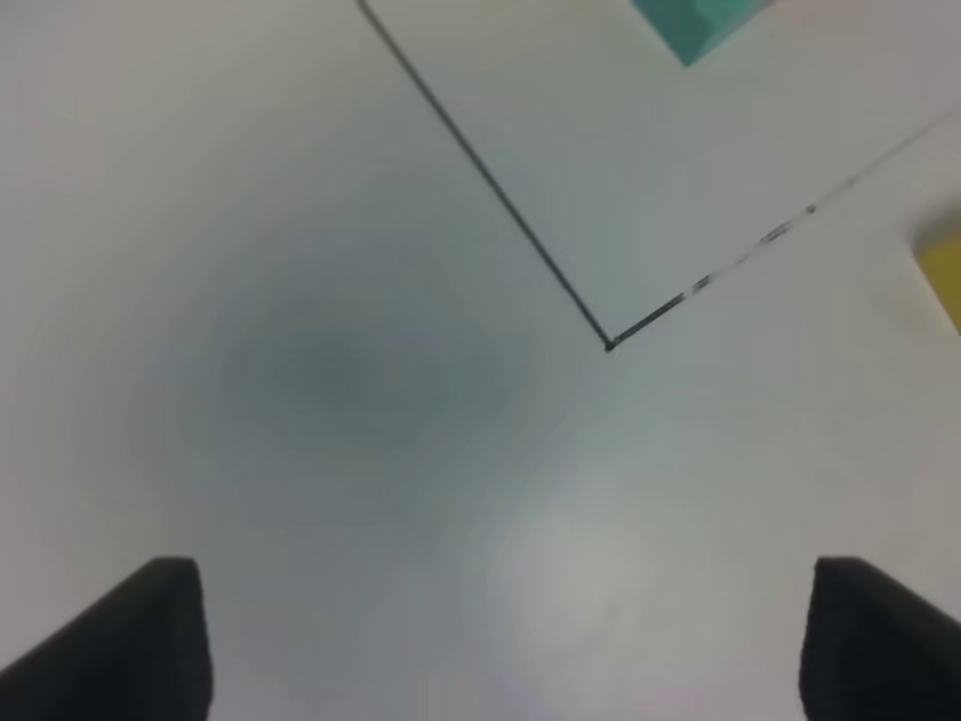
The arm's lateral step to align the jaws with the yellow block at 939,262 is 17.0 cm right.
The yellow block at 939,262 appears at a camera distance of 35.0 cm.
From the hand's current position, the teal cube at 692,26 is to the right.
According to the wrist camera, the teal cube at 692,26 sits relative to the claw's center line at 5.9 cm up.
